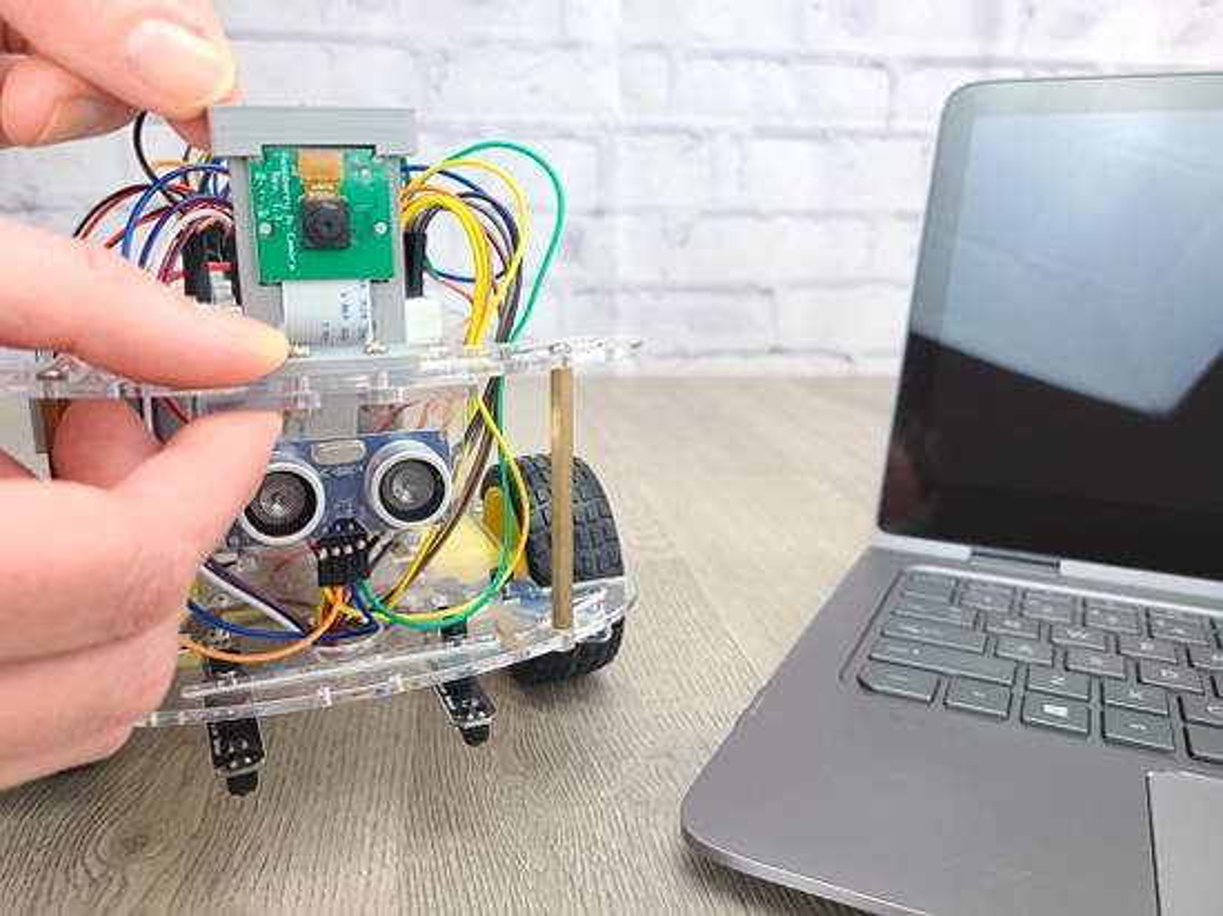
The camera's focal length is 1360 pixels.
The blue wire located at column 283, row 632 measures 0.002 m across.
Along the camera's viewing axis, the brass standoff located at column 563, row 499 is 0.265 m out.
Measured across, the brass standoff located at column 563, row 499 comes to 0.004 m.
